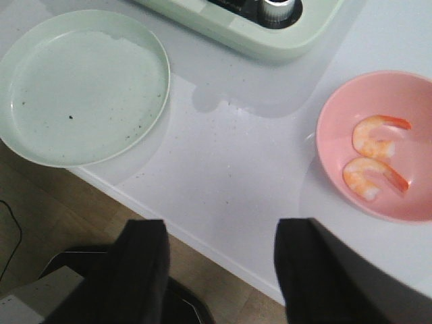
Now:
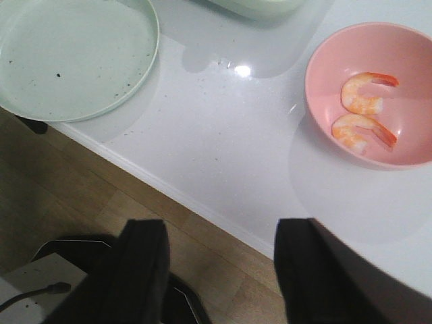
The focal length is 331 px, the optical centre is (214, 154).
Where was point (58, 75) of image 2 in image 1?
[70, 117]
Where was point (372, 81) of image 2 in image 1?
[383, 124]
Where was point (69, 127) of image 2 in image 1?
[82, 170]
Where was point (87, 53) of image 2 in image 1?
[99, 94]
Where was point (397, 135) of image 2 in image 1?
[410, 181]
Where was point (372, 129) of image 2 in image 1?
[383, 174]
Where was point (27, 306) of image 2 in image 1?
out of view
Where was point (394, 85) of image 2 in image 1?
[406, 129]
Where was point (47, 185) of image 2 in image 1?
[57, 195]
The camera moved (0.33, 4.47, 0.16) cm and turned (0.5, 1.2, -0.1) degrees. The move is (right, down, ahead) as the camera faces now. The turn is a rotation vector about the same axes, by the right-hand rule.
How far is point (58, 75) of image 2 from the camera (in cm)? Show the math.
In image 1: (70, 117)
Lens distortion: small
With the camera's turn undone = (70, 117) rotated by (-0.5, -1.2, 0.1) degrees = (62, 119)
Parallax in y = 119 − 75 = 44 px
Pixels from centre = 119 − 154 = -35 px
Depth = (focal length × move down − pixels from centre × move ahead) / parallax = (331 × 4.47 − (-35) × 0.16) / 44 = (1479.57 − (-5.6)) / 44 = 1485.17 / 44 = 33.8 cm
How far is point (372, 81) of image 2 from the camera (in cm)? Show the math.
In image 1: (383, 124)
Lens distortion: small
With the camera's turn undone = (383, 124) rotated by (-0.5, -1.2, 0.1) degrees = (374, 127)
Parallax in y = 127 − 81 = 46 px
Pixels from centre = 127 − 154 = -27 px
Depth = (focal length × move down − pixels from centre × move ahead) / parallax = (331 × 4.47 − (-27) × 0.16) / 46 = (1479.57 − (-4.32)) / 46 = 1483.89 / 46 = 32.3 cm
